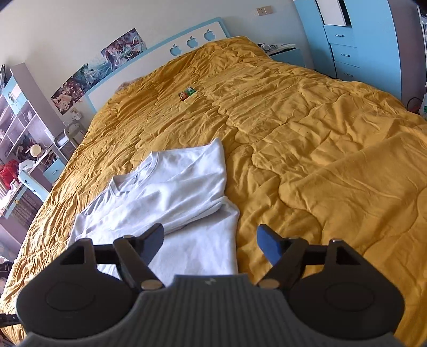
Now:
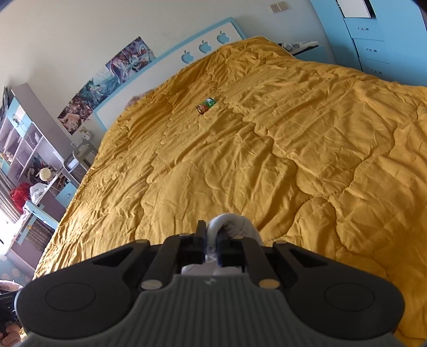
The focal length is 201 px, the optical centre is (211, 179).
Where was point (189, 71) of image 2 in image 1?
[176, 64]
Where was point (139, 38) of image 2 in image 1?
[133, 29]
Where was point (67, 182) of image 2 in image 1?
[55, 159]
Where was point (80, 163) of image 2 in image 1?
[70, 140]
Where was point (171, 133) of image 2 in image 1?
[155, 114]
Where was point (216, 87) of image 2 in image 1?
[197, 79]
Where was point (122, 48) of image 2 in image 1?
[117, 38]
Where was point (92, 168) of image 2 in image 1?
[82, 144]
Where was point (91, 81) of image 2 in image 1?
[86, 66]
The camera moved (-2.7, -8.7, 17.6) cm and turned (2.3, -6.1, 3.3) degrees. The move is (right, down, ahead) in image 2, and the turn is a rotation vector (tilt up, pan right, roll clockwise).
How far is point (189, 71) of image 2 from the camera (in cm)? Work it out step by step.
Same point in image 1: (176, 64)
Lens distortion: too large to triangulate
Depth ≈ 123.1 cm
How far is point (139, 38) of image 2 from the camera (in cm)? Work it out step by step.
Same point in image 1: (133, 29)
Lens distortion: too large to triangulate
Depth ≈ 130.0 cm
